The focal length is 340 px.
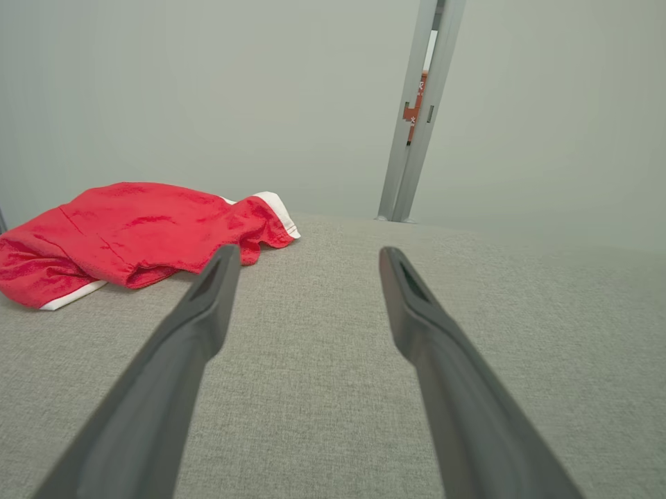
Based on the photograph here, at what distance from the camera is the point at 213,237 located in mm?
344

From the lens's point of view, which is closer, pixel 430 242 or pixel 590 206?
pixel 430 242

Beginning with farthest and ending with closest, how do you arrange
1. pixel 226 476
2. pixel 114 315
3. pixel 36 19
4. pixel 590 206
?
pixel 590 206
pixel 36 19
pixel 114 315
pixel 226 476

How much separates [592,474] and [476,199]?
0.687 m

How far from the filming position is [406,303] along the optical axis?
87mm

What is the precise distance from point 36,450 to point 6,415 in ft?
0.121

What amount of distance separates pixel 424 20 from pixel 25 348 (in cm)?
77.3

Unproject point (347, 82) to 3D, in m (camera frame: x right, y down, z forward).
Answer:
(0.031, -0.341, 0.685)

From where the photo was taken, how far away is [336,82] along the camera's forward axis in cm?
68.3

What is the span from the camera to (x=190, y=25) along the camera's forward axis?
0.612 meters

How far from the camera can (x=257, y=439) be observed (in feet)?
0.670

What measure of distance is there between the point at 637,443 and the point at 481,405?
268 mm

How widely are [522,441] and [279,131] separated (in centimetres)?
74.0

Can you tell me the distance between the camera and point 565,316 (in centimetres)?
34.1

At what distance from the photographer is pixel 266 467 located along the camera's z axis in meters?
0.193

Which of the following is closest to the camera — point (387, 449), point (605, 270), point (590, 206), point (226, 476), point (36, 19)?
point (226, 476)

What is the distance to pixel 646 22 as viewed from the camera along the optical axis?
2.156ft

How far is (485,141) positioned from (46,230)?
797 mm

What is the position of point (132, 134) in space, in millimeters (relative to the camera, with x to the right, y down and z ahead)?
(-446, -257, 704)

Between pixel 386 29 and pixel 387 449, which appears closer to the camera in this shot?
pixel 387 449

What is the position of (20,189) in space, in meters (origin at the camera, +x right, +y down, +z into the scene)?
(-0.775, -0.149, 0.745)

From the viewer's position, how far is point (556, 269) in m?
0.426
